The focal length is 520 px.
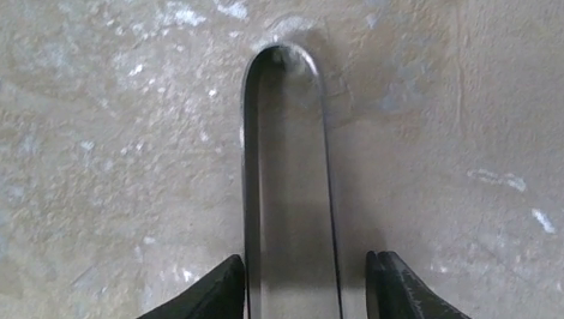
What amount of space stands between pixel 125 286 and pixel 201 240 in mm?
28

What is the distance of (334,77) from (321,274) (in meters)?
0.058

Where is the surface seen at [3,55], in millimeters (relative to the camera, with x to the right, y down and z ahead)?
(-73, -27, 146)

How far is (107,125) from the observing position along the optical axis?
148mm

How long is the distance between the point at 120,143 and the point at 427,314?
96 mm

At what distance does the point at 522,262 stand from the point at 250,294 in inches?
3.20

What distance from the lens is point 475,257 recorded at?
14.5 centimetres

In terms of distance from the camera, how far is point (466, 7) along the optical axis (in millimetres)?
128

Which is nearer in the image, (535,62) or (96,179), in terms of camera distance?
(535,62)

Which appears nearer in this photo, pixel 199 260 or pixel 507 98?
pixel 507 98

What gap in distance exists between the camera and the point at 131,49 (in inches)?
5.56

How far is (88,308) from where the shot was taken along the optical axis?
0.539 feet

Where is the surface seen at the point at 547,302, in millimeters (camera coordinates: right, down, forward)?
(80, 43, 146)

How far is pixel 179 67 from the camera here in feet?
0.462

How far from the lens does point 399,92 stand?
0.445 ft

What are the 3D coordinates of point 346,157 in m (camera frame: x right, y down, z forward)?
(0.018, 0.000, 0.142)

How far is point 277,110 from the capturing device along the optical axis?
141mm

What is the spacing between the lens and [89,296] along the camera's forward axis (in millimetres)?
163

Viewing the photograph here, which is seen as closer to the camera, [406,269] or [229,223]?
[406,269]

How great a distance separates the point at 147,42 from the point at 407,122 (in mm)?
72
